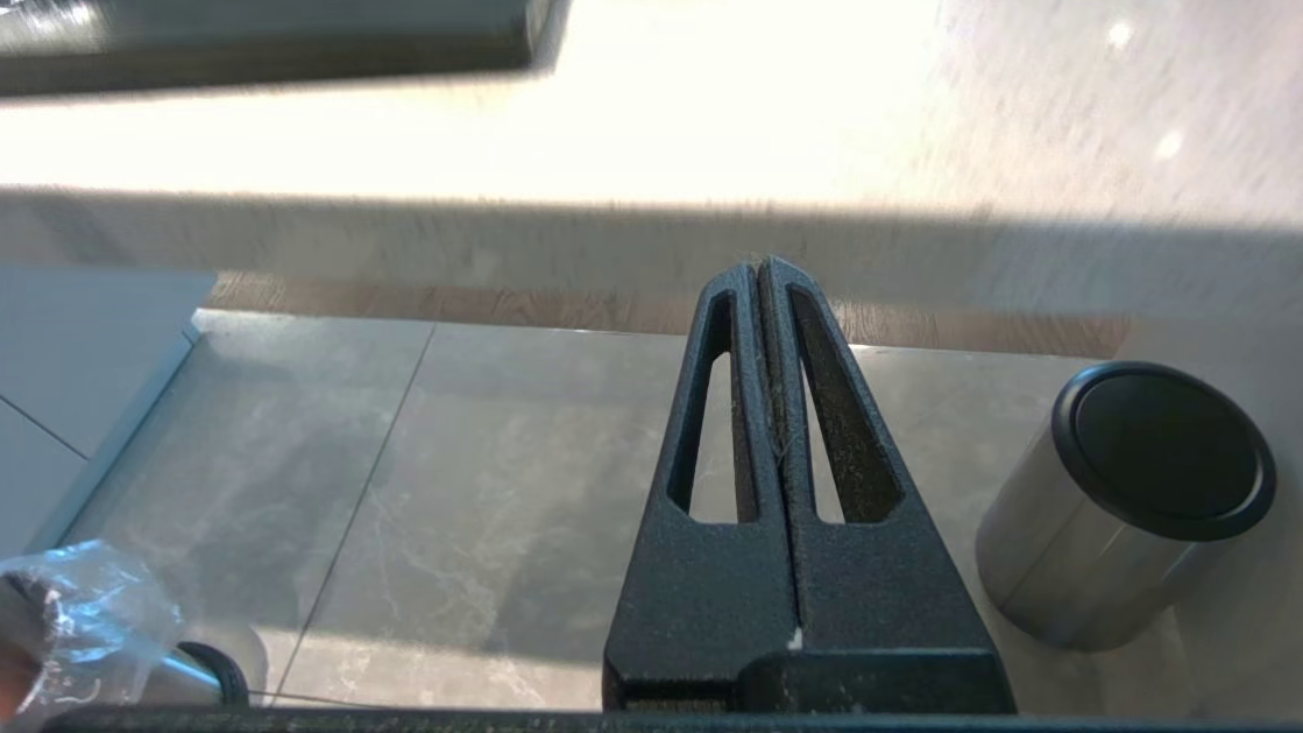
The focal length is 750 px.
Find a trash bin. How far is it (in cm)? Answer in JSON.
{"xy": [1138, 486], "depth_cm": 69.2}
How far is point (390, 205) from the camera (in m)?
0.222
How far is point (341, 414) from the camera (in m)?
1.135
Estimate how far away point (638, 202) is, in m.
0.215
